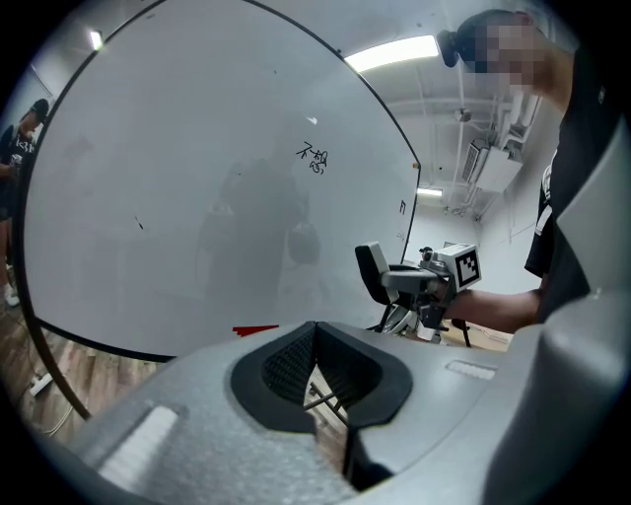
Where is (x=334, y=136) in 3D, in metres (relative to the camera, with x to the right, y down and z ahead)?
(0.047, -0.294, 0.327)

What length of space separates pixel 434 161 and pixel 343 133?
3.579 m

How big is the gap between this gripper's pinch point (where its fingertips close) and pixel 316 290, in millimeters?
286

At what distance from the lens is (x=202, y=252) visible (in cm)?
21.6

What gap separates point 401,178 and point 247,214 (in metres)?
0.655

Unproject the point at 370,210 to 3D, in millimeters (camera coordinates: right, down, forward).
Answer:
(178, -134, 468)

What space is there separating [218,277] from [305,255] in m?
0.188

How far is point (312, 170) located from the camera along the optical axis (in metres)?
0.311

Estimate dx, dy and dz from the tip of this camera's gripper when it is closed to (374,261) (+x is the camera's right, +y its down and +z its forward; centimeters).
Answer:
(9.1, -3.4, 13.5)

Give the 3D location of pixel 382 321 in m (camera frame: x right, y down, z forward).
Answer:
(0.357, 0.384, 0.730)

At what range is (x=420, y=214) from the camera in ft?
12.912

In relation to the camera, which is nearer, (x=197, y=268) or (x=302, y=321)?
(x=197, y=268)

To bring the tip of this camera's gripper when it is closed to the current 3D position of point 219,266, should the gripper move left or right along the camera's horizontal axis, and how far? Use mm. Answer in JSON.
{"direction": "left", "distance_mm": 181}

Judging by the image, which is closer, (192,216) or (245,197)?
(192,216)

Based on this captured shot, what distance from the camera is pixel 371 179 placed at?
44.3 centimetres

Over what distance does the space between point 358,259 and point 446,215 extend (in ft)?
16.613

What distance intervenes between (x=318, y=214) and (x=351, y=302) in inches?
13.18

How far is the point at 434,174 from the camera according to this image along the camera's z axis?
9.011ft

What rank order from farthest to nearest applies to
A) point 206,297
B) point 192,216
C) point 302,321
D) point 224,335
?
point 302,321
point 224,335
point 206,297
point 192,216

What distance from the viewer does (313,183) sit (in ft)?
1.050

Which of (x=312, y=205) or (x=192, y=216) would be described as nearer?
(x=192, y=216)

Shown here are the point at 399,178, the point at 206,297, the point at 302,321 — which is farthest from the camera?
the point at 399,178

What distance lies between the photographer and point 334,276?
1.390 feet

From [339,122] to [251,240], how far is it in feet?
1.242

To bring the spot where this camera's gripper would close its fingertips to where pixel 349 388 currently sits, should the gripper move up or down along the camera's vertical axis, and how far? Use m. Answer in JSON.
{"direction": "down", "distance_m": 0.026}

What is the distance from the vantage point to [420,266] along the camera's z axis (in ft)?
0.908

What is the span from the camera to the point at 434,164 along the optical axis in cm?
248.3
